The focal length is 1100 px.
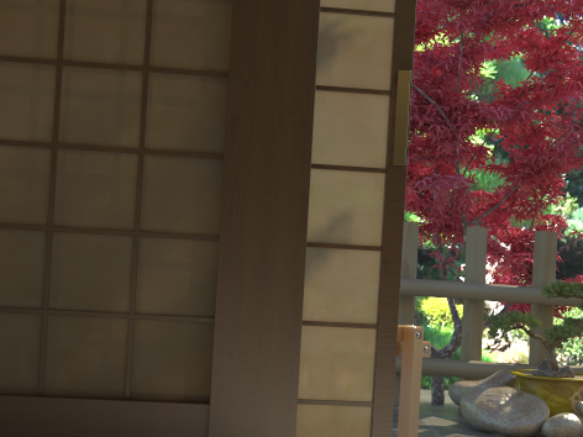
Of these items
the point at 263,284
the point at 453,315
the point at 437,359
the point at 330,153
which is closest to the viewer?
the point at 263,284

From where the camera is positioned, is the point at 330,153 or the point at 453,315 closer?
the point at 330,153

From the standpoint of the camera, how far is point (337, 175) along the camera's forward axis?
3506mm

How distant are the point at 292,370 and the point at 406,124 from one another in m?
0.86

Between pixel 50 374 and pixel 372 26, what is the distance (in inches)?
58.0

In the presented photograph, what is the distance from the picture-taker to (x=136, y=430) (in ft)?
10.9

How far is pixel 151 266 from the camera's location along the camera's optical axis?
3.38 metres

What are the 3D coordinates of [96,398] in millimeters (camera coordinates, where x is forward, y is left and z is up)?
(3345, 582, -542)

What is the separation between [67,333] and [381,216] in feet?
3.38

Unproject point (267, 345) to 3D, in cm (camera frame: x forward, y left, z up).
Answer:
(328, 7, -38)

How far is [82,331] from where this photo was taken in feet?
11.0

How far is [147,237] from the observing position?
3.38 metres

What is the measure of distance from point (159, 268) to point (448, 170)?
4368 mm

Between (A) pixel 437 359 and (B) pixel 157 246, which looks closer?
(B) pixel 157 246

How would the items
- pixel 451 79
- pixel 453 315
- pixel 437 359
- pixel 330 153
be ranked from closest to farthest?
1. pixel 330 153
2. pixel 437 359
3. pixel 451 79
4. pixel 453 315

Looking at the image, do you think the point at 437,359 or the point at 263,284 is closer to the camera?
the point at 263,284

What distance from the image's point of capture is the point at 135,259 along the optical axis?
337 centimetres

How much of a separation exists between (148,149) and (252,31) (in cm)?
48

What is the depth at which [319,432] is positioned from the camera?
11.4ft

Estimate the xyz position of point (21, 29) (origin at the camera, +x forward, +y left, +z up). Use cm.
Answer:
(339, 80, 56)

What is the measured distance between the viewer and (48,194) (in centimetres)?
338

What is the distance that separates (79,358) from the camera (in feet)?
11.0

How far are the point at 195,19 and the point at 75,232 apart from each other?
0.74 metres
